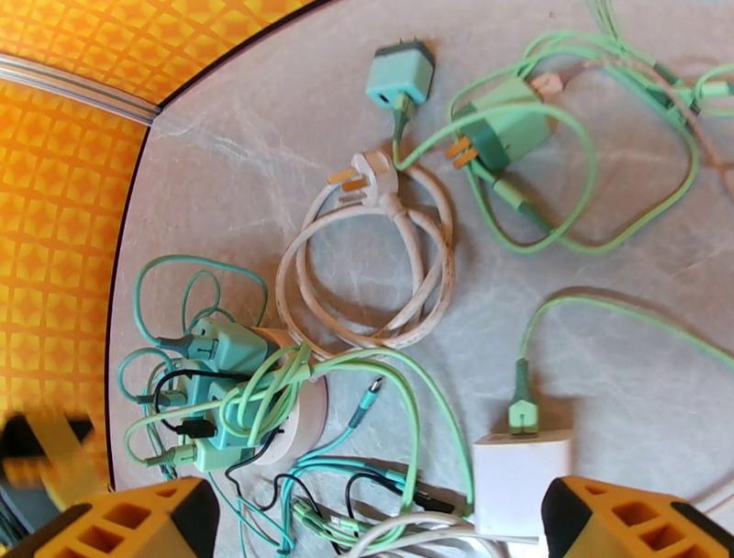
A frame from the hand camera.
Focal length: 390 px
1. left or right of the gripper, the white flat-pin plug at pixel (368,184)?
Left.
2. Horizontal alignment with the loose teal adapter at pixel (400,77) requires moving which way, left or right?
Right.
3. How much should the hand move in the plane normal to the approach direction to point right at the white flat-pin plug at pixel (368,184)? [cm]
1.0 cm left / 4.0 cm up.
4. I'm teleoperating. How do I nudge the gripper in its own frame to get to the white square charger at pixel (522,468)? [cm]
6.4 cm right / 5.9 cm down / 4.9 cm forward.
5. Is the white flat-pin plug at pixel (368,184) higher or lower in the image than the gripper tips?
Higher.
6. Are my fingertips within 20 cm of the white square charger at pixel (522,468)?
Yes.
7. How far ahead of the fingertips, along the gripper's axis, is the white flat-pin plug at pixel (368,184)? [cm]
19.1 cm.
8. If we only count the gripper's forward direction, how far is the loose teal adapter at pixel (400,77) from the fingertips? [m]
0.211 m.
